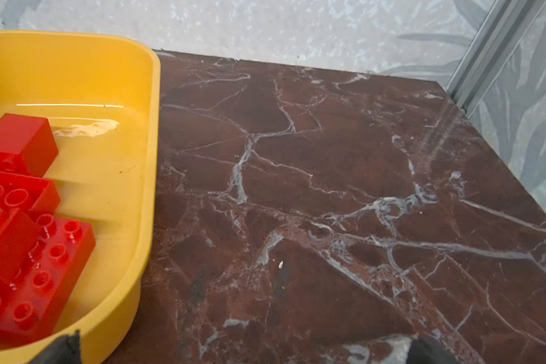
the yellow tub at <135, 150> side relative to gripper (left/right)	left
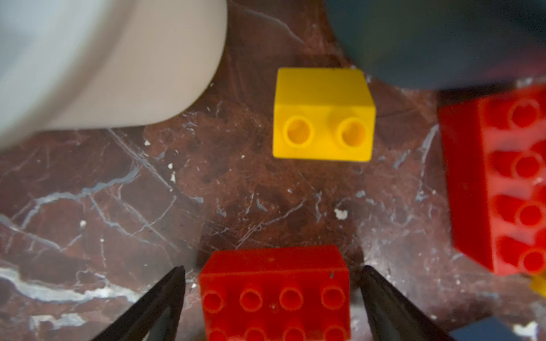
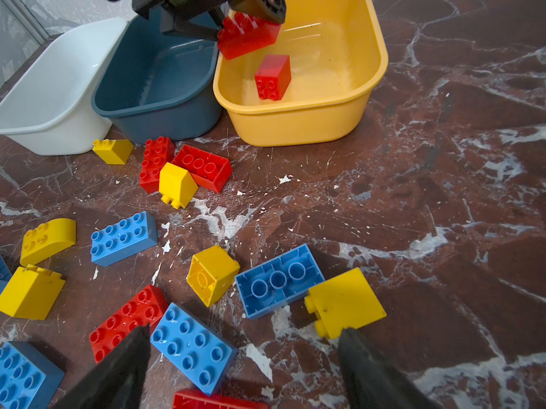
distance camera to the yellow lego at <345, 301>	16 centimetres
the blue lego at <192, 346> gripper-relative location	3 centimetres left; 8 centimetres down; 5 centimetres forward
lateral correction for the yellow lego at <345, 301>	right
